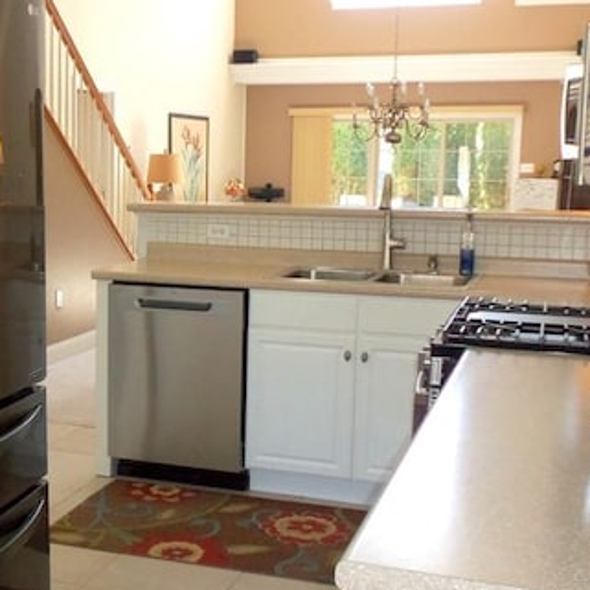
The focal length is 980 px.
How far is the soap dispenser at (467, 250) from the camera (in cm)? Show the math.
Opposite edges: (468, 212), (467, 281)
Real size ≈ 28.3 cm
Size in pixels = √((468 - 467)² + (281 - 212)²) = 69 px
Distance from the camera = focal length × real size / size in pixels = 980 × 28.3 / 69 = 401.9 cm
